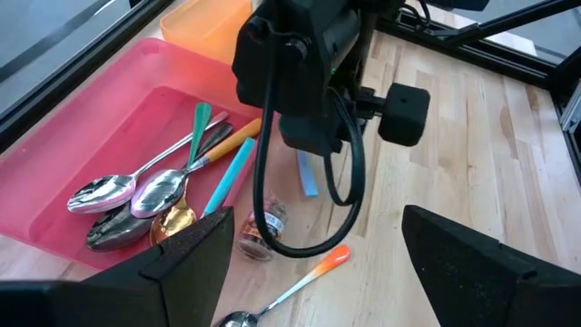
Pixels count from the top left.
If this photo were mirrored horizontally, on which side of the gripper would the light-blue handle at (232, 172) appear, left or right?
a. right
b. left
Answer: a. right
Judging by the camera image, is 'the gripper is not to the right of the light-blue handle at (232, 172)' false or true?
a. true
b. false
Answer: b. false
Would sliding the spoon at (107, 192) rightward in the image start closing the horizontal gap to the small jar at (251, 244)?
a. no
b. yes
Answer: b. yes
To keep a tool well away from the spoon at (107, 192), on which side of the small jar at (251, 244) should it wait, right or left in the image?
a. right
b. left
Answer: a. right
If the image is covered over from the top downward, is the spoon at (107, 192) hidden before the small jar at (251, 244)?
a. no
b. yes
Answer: b. yes
